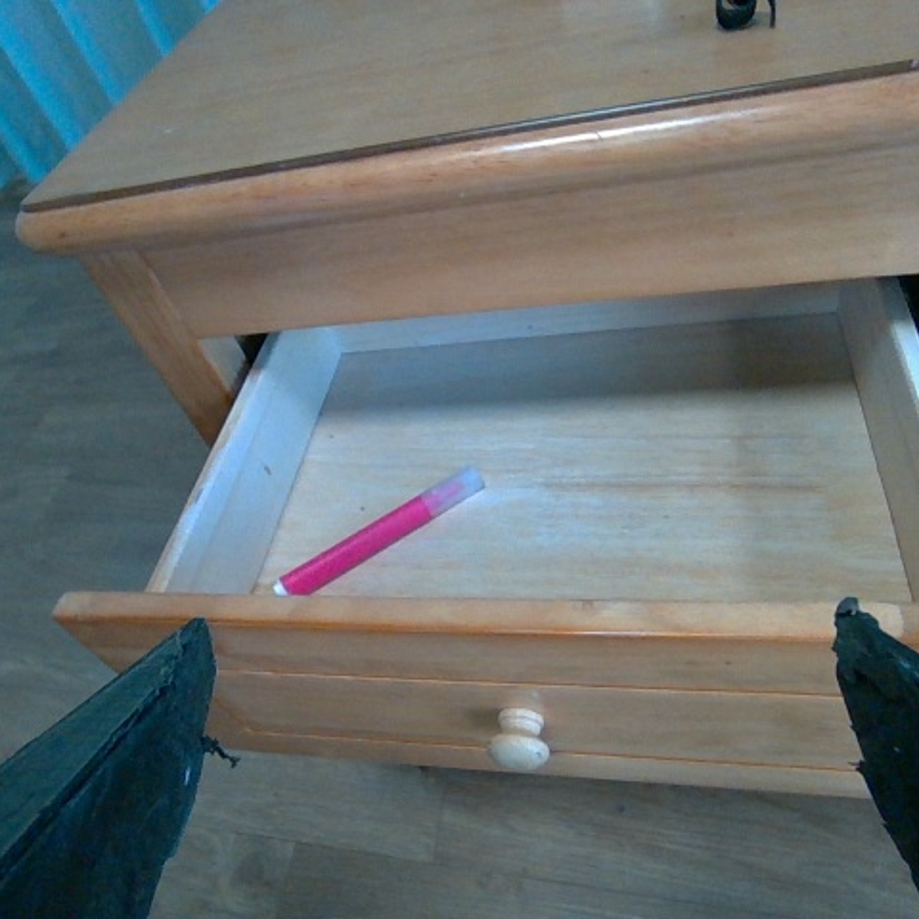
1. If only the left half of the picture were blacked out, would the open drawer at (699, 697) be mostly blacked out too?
No
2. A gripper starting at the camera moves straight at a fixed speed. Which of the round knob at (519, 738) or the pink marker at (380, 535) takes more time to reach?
The pink marker
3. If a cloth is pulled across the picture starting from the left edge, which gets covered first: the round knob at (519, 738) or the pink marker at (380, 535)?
The pink marker
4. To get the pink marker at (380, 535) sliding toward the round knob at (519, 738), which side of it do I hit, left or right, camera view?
Left
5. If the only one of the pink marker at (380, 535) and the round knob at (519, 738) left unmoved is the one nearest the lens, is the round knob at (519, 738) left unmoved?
Yes
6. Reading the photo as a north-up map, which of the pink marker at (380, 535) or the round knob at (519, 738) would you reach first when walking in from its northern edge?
The pink marker
